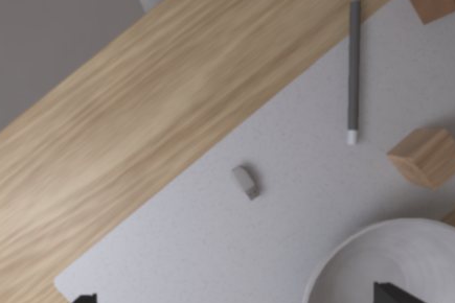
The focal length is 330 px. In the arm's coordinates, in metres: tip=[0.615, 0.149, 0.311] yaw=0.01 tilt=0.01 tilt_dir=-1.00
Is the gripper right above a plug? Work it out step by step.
Plug: at (245, 182)
Where the gripper would land: (210, 186)
Offset right in the picture: about 0.033 m
Offset up in the picture: about 0.005 m
Picture right, in the arm's axes = (cos(yaw), sin(yaw)) = (cos(0.01), sin(0.01)) = (1.000, 0.010)
Picture up, in the arm's axes = (-sin(yaw), cos(yaw)) = (-0.010, 1.000)
Move = offset right * picture right + offset up * picture up = 0.033 * (1.000, 0.010) + 0.005 * (-0.010, 1.000) = (0.033, 0.005) m
New position = tip + move = (0.615, 0.149) + (0.033, 0.005) = (0.648, 0.154) m
Length of the move = sqrt(0.033^2 + 0.005^2) = 0.033 m
Lined up (within 0.02 m)? 0.033 >= 0.02, so no
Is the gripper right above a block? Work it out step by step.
Block: at (428, 158)
Where the gripper would land: (210, 186)
Offset right in the picture: about 0.191 m
Offset up in the picture: about 0.027 m
Picture right, in the arm's axes = (cos(yaw), sin(yaw)) = (cos(0.01), sin(0.01)) = (1.000, 0.010)
Picture up, in the arm's axes = (-sin(yaw), cos(yaw)) = (-0.010, 1.000)
Move = offset right * picture right + offset up * picture up = 0.191 * (1.000, 0.010) + 0.027 * (-0.010, 1.000) = (0.191, 0.029) m
New position = tip + move = (0.615, 0.149) + (0.191, 0.029) = (0.806, 0.178) m
Length of the move = sqrt(0.191^2 + 0.029^2) = 0.193 m
Lined up (within 0.02 m)? 0.193 >= 0.02, so no
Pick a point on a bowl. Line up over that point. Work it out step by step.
Bowl: at (409, 264)
Where the gripper would land: (210, 186)
Offset right in the picture: about 0.202 m
Offset up in the picture: about -0.086 m
Picture right, in the arm's axes = (cos(yaw), sin(yaw)) = (cos(0.01), sin(0.01)) = (1.000, 0.010)
Picture up, in the arm's axes = (-sin(yaw), cos(yaw)) = (-0.010, 1.000)
Move = offset right * picture right + offset up * picture up = 0.202 * (1.000, 0.010) + (-0.086) * (-0.010, 1.000) = (0.203, -0.084) m
New position = tip + move = (0.615, 0.149) + (0.203, -0.084) = (0.818, 0.065) m
Length of the move = sqrt(0.203^2 + (-0.084)^2) = 0.220 m
Lined up to begin with (within 0.02 m)? 0.220 >= 0.02, so no
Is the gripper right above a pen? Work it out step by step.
Pen: at (354, 68)
Where the gripper would land: (210, 186)
Offset right in the picture: about 0.137 m
Offset up in the picture: about 0.111 m
Picture right, in the arm's axes = (cos(yaw), sin(yaw)) = (cos(0.01), sin(0.01)) = (1.000, 0.010)
Picture up, in the arm's axes = (-sin(yaw), cos(yaw)) = (-0.010, 1.000)
Move = offset right * picture right + offset up * picture up = 0.137 * (1.000, 0.010) + 0.111 * (-0.010, 1.000) = (0.136, 0.112) m
New position = tip + move = (0.615, 0.149) + (0.136, 0.112) = (0.751, 0.261) m
Length of the move = sqrt(0.136^2 + 0.112^2) = 0.176 m
Lined up (within 0.02 m)? 0.176 >= 0.02, so no
